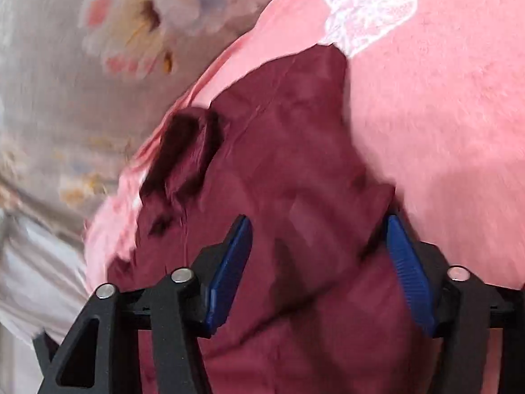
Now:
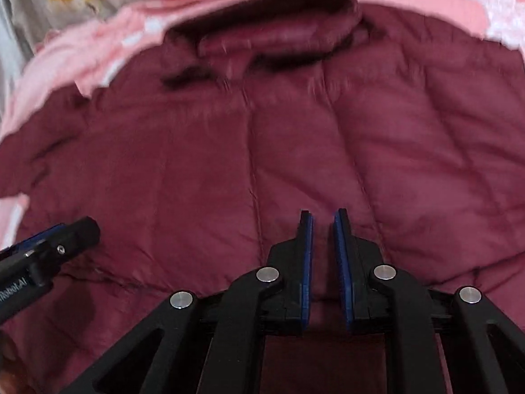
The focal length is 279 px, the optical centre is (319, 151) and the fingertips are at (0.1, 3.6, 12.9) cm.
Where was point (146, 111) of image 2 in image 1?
[154, 258]
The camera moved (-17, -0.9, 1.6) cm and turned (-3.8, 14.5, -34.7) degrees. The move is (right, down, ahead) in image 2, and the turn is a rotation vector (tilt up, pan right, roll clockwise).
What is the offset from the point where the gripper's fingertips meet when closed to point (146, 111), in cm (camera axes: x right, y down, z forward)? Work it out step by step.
Same point in image 1: (154, 258)
Lens distortion: too large to triangulate
Depth ≈ 23.3 cm
Right of the camera ≈ -17.0 cm
Down from the camera ≈ -4.0 cm
From the fingertips = (right, down, depth) − fingertips = (-17.0, -4.0, 23.3) − (0.1, 3.6, 12.9) = (-17.1, -7.6, 10.4) cm
If I closed now, would that point be between the fingertips? no
